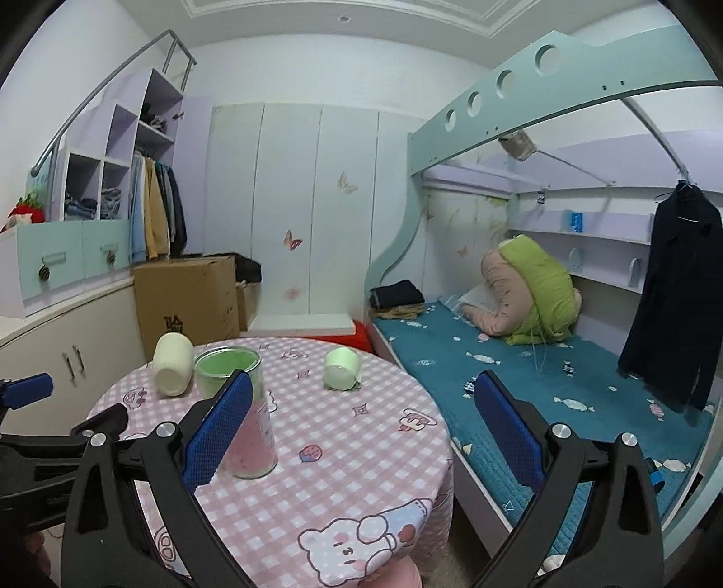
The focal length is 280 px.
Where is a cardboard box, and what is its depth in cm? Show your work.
Position in the image: (247, 292)
Edges: (248, 282), (248, 328)
Size in pixels = 328 - 282 = 46 px
Physical size ≈ 26.9 cm
Distance from the camera = focal length · physical size / size in pixels = 280 · 26.9 / 46 = 163.7 cm
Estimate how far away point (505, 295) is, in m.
1.376
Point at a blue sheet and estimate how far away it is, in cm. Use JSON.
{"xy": [440, 348], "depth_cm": 128.5}
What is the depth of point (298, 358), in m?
0.543
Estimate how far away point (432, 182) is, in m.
1.802
